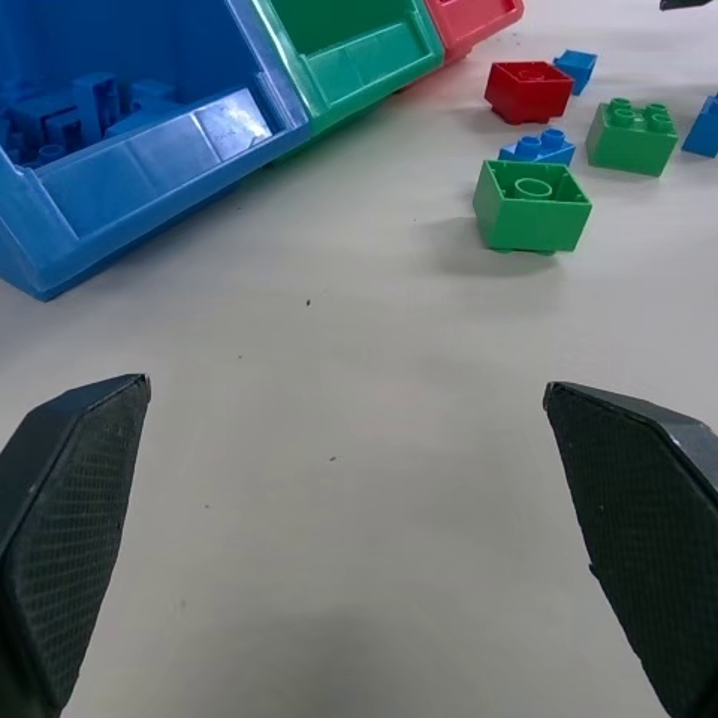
Input: To start with the rightmost of the two items in the image, which should the arm pick up, the green block at (533,208) or the small blue block at (715,120)? Format: JSON
Output: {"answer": "the small blue block"}
Input: Sliding the camera sideways to get the small blue block at (715,120) out of the shot quickest, which way should it move, right or left? Format: JSON
Output: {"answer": "left"}
